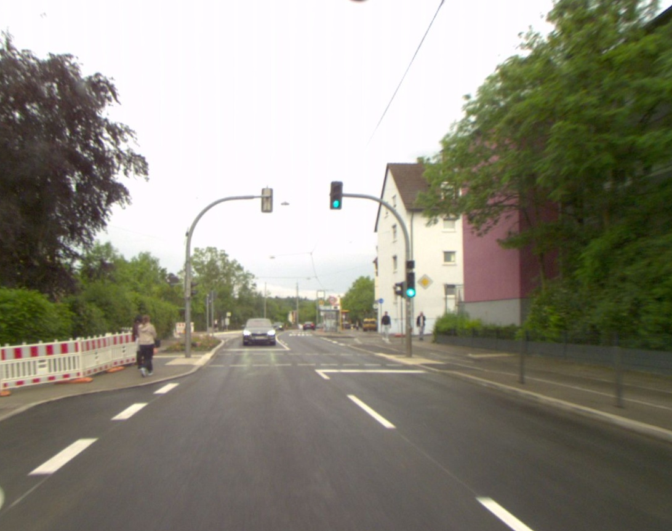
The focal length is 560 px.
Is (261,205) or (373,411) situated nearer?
(373,411)

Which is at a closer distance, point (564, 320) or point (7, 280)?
point (7, 280)

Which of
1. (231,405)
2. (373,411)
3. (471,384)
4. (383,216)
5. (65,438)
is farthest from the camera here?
(383,216)

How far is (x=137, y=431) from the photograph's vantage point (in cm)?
780

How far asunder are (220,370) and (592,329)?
37.2 ft

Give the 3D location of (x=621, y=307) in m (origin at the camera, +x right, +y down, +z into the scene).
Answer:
(7.40, 1.20, 16.10)

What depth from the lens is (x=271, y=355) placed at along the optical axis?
2173cm

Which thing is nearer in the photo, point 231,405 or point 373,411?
point 373,411

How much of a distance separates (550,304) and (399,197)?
29142mm

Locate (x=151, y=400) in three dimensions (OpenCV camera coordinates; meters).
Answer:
(-3.85, 2.78, 10.93)

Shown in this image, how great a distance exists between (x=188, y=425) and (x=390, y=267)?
43315mm

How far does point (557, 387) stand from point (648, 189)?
676 centimetres

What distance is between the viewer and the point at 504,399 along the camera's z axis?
1119cm

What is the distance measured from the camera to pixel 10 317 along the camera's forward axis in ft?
44.4

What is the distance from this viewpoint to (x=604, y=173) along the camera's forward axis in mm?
16199

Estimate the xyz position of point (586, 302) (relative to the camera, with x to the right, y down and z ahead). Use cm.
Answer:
(732, 119, 1805)

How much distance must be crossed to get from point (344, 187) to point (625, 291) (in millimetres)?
9425

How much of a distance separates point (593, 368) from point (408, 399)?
8808 mm

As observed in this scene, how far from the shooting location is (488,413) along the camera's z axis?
31.7 ft

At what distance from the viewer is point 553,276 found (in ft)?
79.2

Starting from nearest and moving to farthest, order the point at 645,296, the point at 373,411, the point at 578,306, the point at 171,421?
the point at 171,421
the point at 373,411
the point at 645,296
the point at 578,306

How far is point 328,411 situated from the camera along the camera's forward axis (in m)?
9.34

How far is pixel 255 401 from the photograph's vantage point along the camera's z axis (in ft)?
34.2
